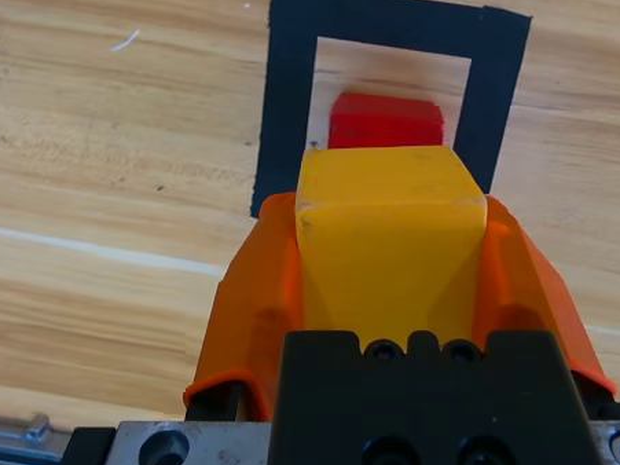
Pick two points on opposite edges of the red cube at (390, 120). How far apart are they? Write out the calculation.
True span ≈ 4.3 cm
Endpoints: (330, 120), (443, 120)
Span in pixels = 443 − 330 = 113 px
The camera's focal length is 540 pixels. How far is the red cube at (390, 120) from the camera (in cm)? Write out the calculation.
Depth = focal length × true span ÷ span in pixels = 540 × 4.3 ÷ 113 = 20.5 cm
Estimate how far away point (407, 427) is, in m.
0.07
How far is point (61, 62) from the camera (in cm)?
22.6
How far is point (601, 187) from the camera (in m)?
0.23
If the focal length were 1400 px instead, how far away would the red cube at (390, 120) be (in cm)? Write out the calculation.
Depth = focal length × true span ÷ span in pixels = 1400 × 4.3 ÷ 113 = 53.3 cm
